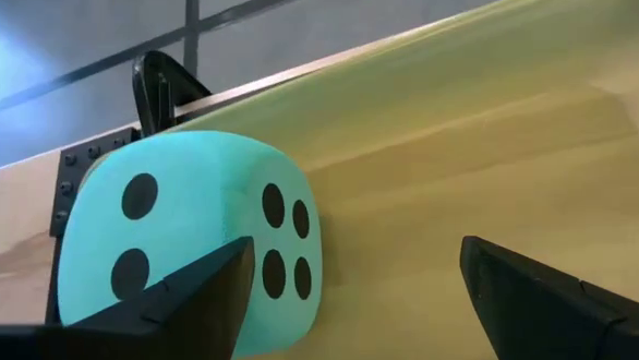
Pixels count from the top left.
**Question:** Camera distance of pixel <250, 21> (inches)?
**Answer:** About 56.7in.

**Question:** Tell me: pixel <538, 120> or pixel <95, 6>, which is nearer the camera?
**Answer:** Pixel <538, 120>.

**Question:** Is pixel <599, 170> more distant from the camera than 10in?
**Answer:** No.

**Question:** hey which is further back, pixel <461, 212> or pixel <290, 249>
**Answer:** Pixel <461, 212>.

